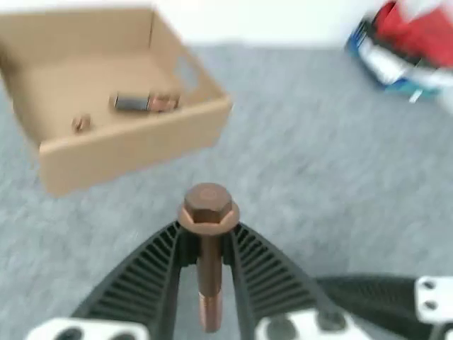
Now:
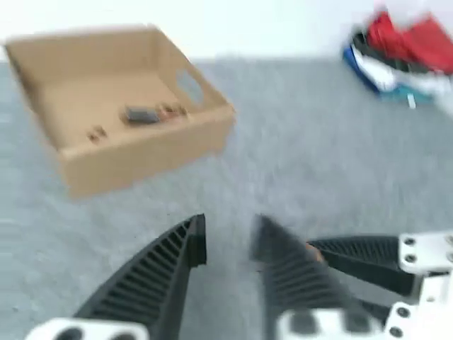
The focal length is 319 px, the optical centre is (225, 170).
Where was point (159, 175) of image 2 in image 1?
[147, 168]
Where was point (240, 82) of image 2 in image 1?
[238, 69]
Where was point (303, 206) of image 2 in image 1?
[297, 206]
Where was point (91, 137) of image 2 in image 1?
[76, 126]
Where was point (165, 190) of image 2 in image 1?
[152, 185]
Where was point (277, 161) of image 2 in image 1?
[272, 157]
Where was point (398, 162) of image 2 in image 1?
[398, 161]
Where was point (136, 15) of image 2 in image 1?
out of view
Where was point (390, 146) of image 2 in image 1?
[390, 144]
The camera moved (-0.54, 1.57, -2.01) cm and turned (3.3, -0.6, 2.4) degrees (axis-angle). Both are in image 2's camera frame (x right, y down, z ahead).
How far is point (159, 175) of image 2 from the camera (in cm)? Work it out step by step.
Match in image 1: (147, 168)
Lens distortion: small
With the camera's turn undone = (147, 168) rotated by (-3.3, 0.6, -2.4) degrees = (151, 190)
Shift in y = 190 - 175 = 15 px
Pixels from centre = 190 - 170 = 20 px
Depth = (focal length × move down - pixels from centre × move ahead) / shift = (319 × 1.57 - 20 × (-2.01)) / 15 = (500.83 - (-40.2)) / 15 = 541.03 / 15 = 36.1 cm
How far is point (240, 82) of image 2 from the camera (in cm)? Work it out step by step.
Match in image 1: (238, 69)
Lens distortion: small
With the camera's turn undone = (238, 69) rotated by (-3.3, 0.6, -2.4) degrees = (237, 88)
Shift in y = 88 - 82 = 6 px, too small to triangulate
Depth ≈ 53.5 cm
